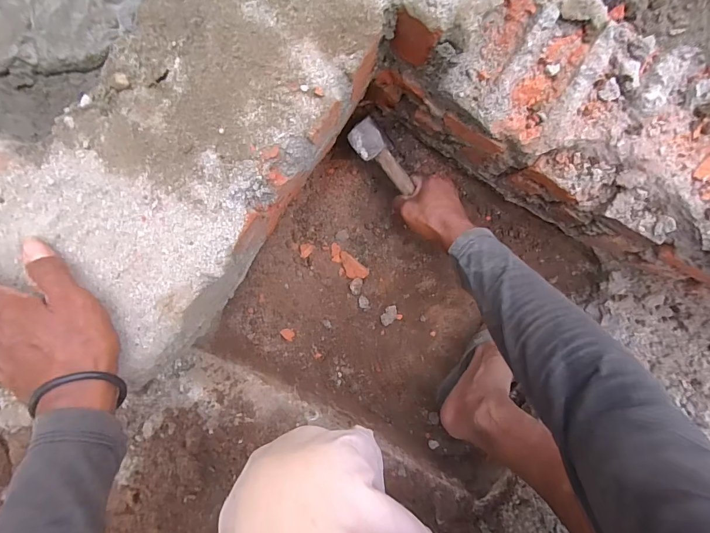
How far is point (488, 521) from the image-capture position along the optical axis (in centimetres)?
53.2

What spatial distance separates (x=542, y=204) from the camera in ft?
1.69

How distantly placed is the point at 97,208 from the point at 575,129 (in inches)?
17.35

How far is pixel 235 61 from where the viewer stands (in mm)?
278

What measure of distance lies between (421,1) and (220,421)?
0.52 m

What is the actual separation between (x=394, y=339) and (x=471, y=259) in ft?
0.83

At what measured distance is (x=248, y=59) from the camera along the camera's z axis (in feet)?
0.91

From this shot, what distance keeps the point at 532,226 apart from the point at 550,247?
0.05m

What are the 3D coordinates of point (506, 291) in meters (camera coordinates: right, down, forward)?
(0.154, 0.026, 0.381)

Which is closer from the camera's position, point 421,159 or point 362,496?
point 362,496

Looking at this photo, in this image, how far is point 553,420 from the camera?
0.31m

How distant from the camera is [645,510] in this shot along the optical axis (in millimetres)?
206

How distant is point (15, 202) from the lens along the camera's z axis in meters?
0.28

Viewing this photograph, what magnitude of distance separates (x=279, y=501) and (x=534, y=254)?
527 millimetres

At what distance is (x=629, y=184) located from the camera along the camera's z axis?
401mm

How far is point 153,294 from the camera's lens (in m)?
0.29

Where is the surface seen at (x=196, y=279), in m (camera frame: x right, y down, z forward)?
(-0.128, 0.011, 0.300)

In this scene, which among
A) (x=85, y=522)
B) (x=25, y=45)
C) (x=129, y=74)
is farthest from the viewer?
(x=25, y=45)

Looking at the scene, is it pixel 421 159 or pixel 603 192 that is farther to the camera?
pixel 421 159

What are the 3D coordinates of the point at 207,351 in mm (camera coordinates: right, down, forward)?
(-204, 118, 516)

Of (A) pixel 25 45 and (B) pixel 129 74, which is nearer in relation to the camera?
(B) pixel 129 74

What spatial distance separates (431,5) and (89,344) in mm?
351

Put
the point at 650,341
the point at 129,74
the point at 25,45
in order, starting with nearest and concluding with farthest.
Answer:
the point at 129,74 → the point at 25,45 → the point at 650,341
